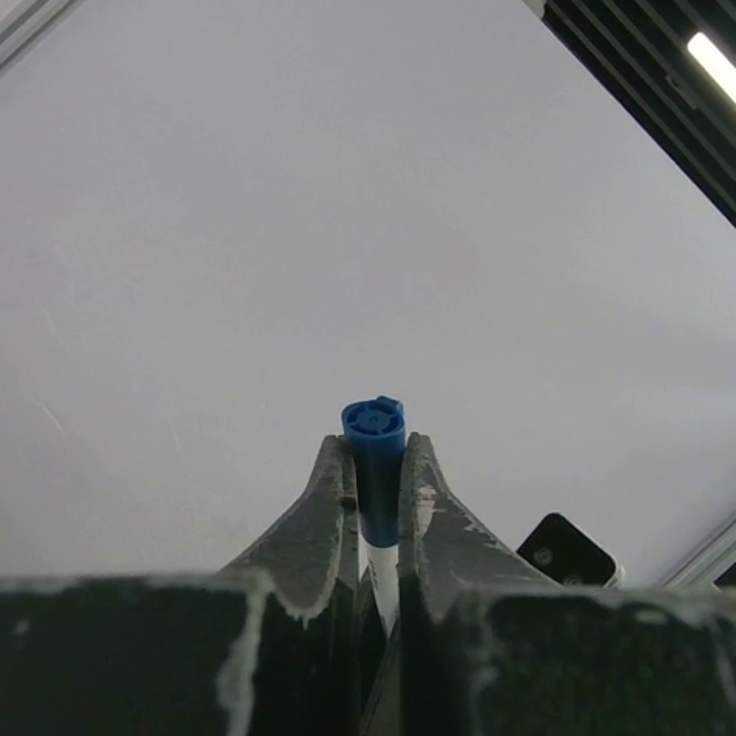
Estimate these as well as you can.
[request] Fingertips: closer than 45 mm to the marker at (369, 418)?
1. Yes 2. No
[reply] 1
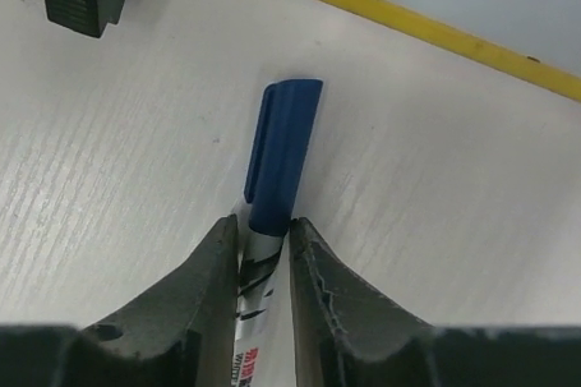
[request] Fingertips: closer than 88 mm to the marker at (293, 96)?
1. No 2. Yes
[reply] 2
